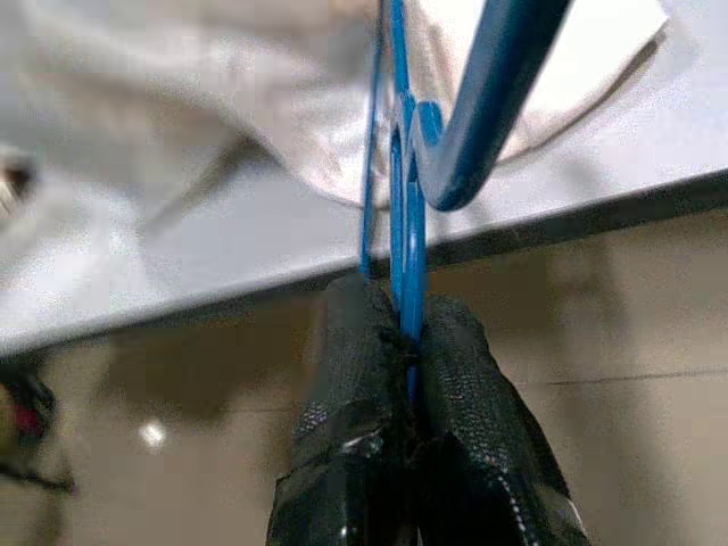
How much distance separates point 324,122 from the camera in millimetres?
212

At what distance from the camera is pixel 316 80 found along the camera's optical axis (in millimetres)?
213

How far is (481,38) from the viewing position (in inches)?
1.87

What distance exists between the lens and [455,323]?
7.8cm

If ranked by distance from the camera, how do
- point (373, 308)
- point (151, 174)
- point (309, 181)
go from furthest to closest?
point (151, 174) → point (309, 181) → point (373, 308)

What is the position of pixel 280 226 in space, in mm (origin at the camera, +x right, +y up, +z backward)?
(-38, 20, -209)

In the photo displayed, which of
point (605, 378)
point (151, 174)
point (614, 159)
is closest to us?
point (614, 159)

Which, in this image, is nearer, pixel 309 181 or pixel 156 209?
pixel 309 181

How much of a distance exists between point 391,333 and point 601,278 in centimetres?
92.0

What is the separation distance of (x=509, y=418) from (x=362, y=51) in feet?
0.641

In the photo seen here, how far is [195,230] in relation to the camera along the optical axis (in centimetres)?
24.6

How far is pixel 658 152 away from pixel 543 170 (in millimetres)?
35

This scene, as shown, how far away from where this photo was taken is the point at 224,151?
264 mm

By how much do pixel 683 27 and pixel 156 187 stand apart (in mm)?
258

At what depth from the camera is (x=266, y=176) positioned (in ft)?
0.763

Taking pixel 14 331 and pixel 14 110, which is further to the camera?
pixel 14 331

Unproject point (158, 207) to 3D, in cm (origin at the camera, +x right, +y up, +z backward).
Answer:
(-12.4, 3.8, -27.4)

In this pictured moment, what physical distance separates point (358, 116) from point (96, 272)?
0.192 meters

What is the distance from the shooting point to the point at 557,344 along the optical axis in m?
0.853

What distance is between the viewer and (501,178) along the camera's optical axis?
0.167 m

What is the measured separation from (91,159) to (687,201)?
0.879 ft

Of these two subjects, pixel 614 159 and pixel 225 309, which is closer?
pixel 614 159

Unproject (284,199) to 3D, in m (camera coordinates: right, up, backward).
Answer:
(-0.037, 0.033, -0.217)
